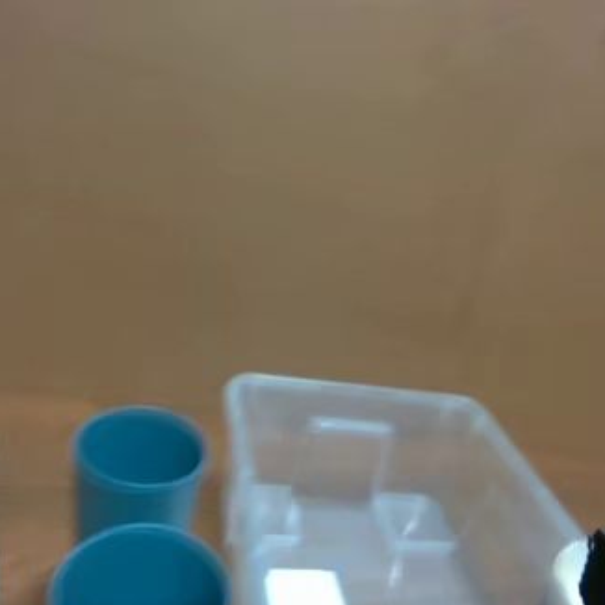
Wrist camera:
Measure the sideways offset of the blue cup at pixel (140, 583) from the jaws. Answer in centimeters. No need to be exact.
My estimate is 9 cm left.
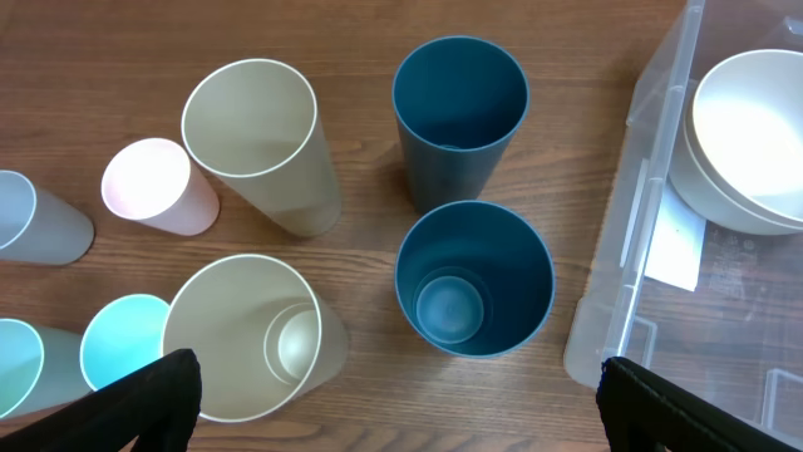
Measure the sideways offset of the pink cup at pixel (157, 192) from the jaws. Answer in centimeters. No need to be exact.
My estimate is 22 cm left.
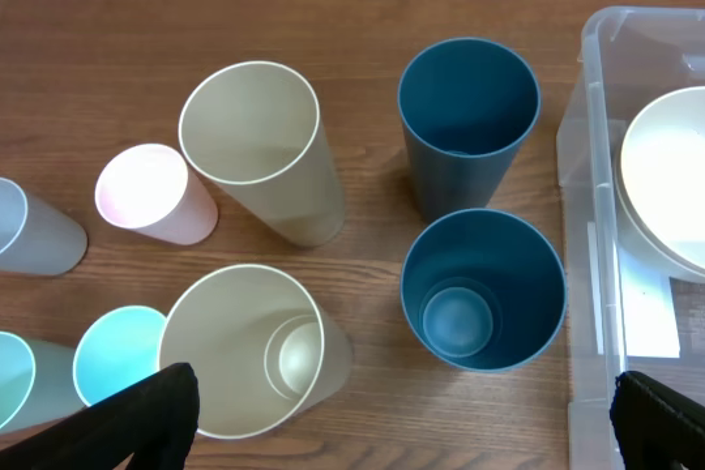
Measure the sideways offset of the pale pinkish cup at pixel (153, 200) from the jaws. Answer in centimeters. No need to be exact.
My estimate is 22 cm left.
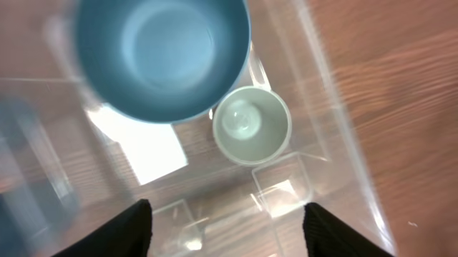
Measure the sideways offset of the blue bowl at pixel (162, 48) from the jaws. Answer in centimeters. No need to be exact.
My estimate is 8 cm left.
